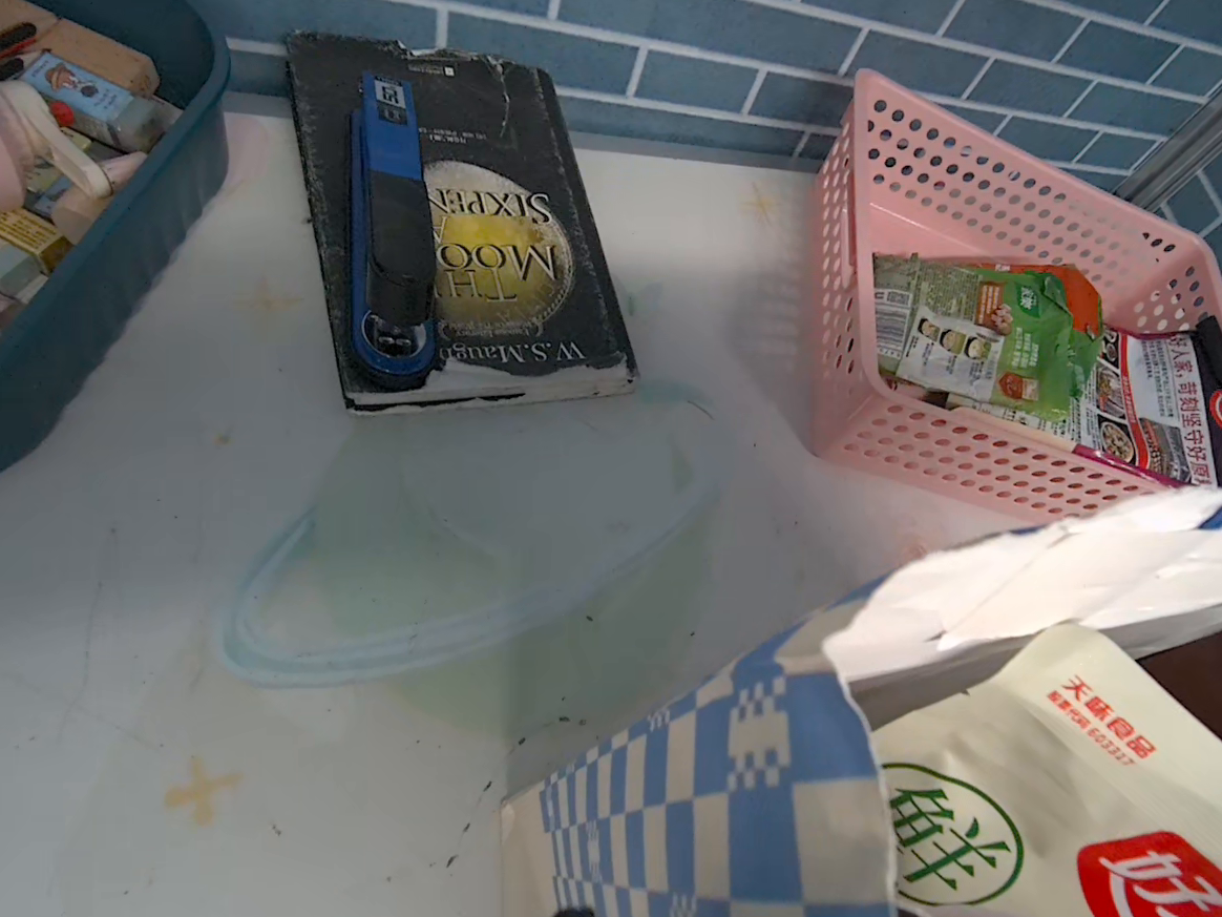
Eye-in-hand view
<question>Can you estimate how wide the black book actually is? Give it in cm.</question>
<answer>14.6 cm</answer>
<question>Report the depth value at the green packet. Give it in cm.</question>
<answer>47.7 cm</answer>
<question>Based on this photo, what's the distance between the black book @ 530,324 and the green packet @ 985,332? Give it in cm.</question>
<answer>29.9 cm</answer>
